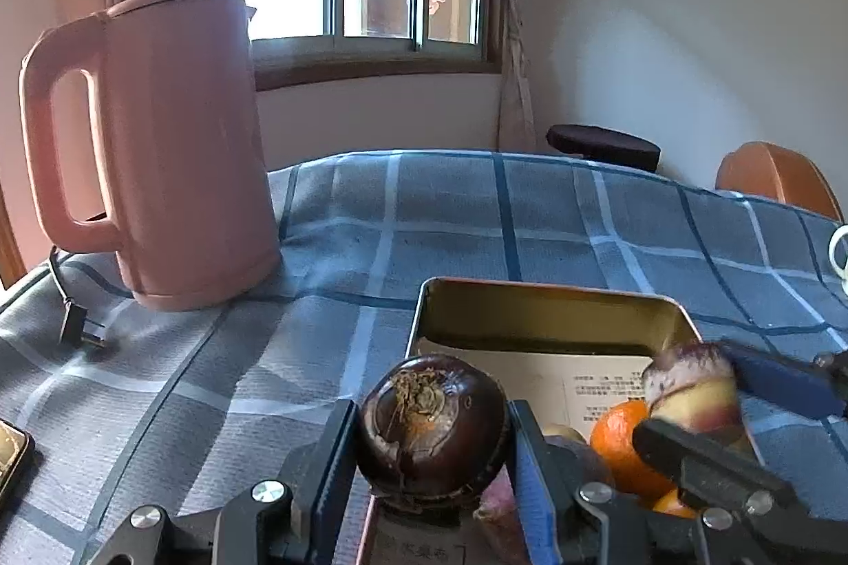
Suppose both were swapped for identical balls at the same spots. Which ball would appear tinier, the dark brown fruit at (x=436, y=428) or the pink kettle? The pink kettle
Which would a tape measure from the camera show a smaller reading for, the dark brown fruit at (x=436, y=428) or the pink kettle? The dark brown fruit
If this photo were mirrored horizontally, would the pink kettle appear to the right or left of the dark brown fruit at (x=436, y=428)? Right
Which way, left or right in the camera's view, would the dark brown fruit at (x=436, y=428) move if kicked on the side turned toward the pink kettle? Right
